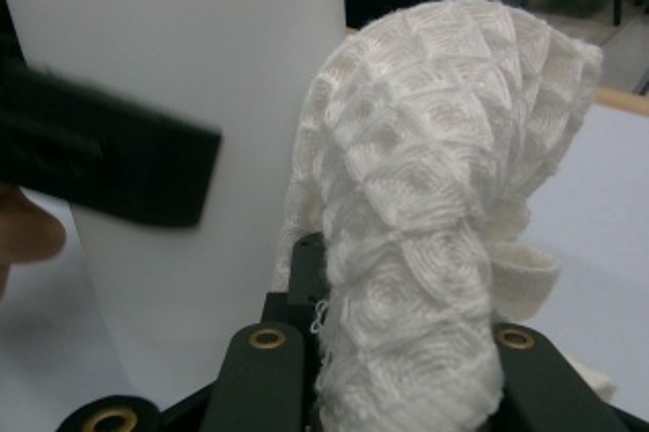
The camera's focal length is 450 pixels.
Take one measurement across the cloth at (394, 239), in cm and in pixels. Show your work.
Physical size ≈ 6.6 cm
Endpoints: (285, 216), (555, 273)
Size in the image = √((555 - 285)² + (273 - 216)²) = 276 px
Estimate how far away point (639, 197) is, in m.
0.263
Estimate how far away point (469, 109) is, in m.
0.071
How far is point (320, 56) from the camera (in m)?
0.096
